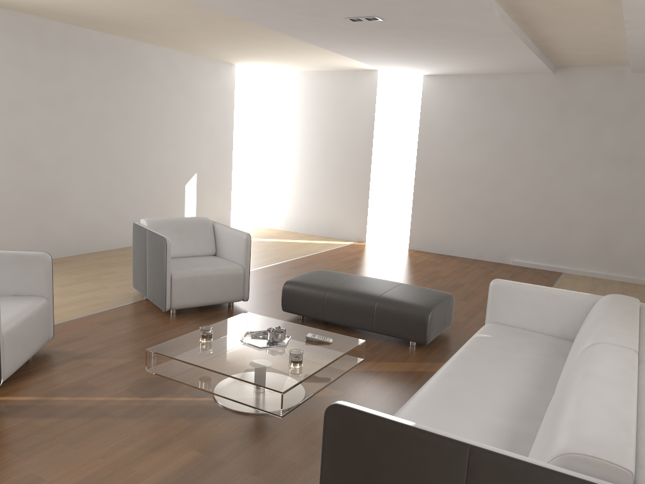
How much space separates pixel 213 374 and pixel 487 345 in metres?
1.55

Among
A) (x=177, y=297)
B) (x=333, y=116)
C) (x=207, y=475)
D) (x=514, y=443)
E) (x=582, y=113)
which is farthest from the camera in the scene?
(x=333, y=116)

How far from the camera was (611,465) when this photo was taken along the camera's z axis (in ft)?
4.67

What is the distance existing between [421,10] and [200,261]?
9.03 ft

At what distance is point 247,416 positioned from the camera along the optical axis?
2978 millimetres

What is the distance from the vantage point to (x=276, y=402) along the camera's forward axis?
2.77m

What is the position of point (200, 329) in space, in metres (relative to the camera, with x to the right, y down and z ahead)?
(-0.70, 0.50, 3.20)

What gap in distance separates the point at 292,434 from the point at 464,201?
566cm

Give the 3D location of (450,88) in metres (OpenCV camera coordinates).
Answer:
(1.77, -2.13, 7.74)

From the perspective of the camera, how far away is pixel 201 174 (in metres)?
8.29

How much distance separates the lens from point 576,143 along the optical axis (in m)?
7.05

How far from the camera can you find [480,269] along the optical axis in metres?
7.17

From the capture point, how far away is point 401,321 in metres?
4.13

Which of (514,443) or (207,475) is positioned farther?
(207,475)

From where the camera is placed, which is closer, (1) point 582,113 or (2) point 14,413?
(2) point 14,413

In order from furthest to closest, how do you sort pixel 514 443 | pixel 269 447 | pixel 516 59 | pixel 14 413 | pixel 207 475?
pixel 516 59
pixel 14 413
pixel 269 447
pixel 207 475
pixel 514 443

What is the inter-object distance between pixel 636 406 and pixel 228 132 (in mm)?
7680

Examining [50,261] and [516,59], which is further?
[516,59]

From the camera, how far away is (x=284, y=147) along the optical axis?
9199 mm

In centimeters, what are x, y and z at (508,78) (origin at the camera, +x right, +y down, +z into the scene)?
(245, -215, 735)

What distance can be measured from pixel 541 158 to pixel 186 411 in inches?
233

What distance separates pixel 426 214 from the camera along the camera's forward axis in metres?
8.12

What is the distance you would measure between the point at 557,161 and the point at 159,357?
5.89 m
